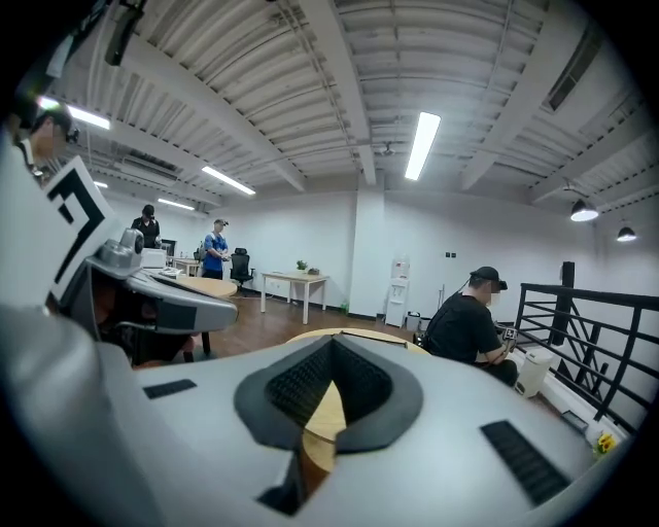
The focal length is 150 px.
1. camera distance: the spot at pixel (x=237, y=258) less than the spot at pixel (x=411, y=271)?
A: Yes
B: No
B
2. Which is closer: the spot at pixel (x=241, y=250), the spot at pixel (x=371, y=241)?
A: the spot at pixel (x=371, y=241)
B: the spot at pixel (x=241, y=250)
A
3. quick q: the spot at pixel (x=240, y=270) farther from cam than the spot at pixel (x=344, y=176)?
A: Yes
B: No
A
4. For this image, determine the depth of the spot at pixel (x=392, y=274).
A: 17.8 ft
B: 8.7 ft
B
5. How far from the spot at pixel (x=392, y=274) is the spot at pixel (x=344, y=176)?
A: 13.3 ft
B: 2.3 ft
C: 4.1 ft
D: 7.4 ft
D
